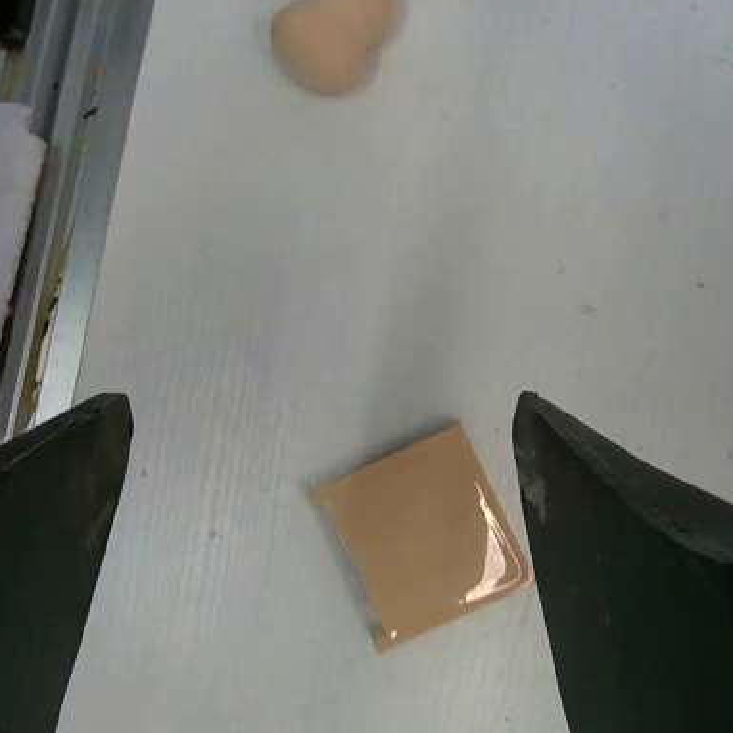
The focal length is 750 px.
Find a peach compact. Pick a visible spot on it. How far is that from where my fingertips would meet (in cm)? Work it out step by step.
Where the fingertips would meet: pixel (319, 415), depth ≈ 14.9 cm
Peach compact: pixel (425, 530), depth ≈ 29.1 cm
Forward = object depth − fingertip depth = 29.1 − 14.9 = 14.2 cm
Right of the fingertips ≈ 3.5 cm
Down from the fingertips ≈ 6.0 cm
Distance = √(forward² + right² + down²) = √(14.2² + 3.5² + 6.0²) = 15.8 cm
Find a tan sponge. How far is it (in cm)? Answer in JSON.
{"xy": [334, 27], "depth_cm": 28.8}
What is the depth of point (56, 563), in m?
0.115
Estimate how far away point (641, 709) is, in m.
0.087
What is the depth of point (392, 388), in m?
0.303
